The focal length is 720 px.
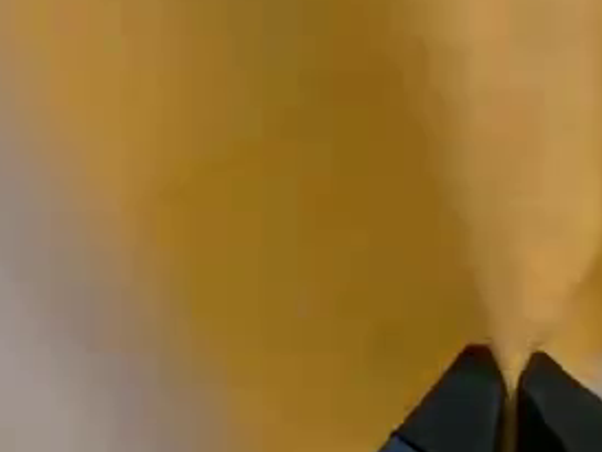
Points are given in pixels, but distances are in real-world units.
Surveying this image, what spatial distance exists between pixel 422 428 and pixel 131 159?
19.0 cm

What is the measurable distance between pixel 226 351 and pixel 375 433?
0.056m

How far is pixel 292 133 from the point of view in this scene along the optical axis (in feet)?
0.735

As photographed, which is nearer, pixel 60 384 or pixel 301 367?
pixel 301 367

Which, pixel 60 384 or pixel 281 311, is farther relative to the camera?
pixel 60 384

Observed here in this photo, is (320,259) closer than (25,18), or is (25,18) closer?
(320,259)

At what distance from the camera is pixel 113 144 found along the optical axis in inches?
9.81

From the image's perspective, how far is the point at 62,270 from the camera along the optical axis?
26.2cm

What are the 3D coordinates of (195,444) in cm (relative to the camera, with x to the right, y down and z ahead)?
(-3.5, 7.4, 24.9)

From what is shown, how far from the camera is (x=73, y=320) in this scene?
0.263m

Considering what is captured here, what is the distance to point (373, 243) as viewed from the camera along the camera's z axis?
21.6 cm

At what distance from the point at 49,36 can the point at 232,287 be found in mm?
103

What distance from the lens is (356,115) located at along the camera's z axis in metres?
0.214

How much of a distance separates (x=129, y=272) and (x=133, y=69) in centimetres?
6.6

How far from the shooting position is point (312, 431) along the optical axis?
0.755 feet

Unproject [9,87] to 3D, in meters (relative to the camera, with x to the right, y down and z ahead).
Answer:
(-0.095, -0.046, 0.264)

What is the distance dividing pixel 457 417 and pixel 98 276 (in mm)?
199

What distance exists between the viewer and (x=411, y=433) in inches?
2.89

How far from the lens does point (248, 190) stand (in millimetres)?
232

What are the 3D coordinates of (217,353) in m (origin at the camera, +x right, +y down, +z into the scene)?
(-0.026, 0.042, 0.242)
